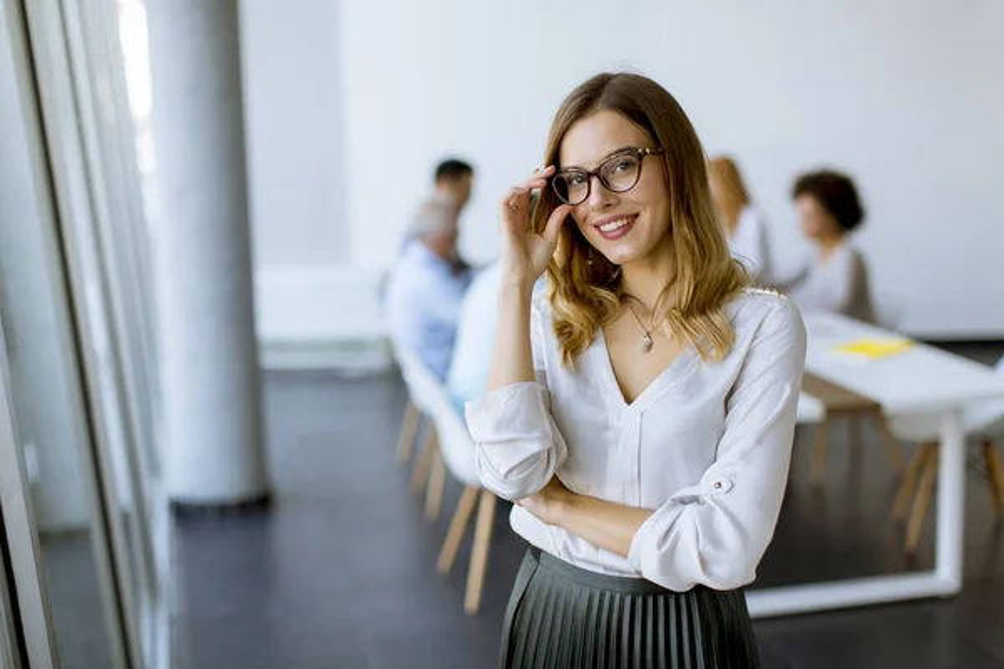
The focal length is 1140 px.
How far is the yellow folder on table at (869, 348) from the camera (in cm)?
479.7
